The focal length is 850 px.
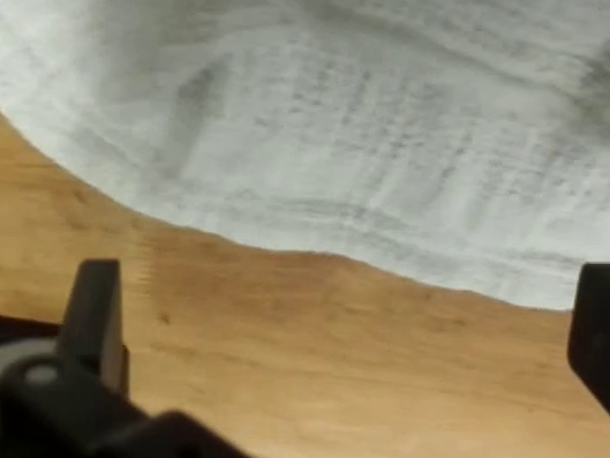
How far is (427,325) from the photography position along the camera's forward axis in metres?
0.271

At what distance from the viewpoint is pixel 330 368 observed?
0.957 ft

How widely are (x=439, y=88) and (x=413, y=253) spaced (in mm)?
56

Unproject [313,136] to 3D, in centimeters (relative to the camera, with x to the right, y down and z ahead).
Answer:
(0.2, -2.3, 21.3)

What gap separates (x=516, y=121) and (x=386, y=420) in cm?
14.2

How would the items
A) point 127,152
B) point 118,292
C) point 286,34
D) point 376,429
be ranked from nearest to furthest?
point 118,292 → point 286,34 → point 127,152 → point 376,429

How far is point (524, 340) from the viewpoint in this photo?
27.3 centimetres

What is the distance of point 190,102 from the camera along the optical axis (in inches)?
8.15

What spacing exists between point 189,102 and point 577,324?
3.96 inches

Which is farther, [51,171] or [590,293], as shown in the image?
[51,171]

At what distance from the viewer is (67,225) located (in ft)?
0.812

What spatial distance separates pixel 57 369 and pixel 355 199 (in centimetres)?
12.6

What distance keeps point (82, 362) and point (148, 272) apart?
0.461 feet

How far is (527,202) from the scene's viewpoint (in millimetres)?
226

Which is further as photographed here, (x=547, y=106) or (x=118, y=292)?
(x=547, y=106)

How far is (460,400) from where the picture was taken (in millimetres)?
301

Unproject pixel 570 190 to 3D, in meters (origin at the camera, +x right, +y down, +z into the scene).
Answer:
(0.065, -0.010, 0.222)

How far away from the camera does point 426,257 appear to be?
24.2 centimetres

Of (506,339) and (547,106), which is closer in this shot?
(547,106)

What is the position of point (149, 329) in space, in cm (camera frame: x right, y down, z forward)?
(-5.3, 3.4, 28.4)

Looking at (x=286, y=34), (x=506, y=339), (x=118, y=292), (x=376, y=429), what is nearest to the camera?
(x=118, y=292)

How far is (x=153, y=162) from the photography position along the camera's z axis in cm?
22.1

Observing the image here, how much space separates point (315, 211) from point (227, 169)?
2.8cm
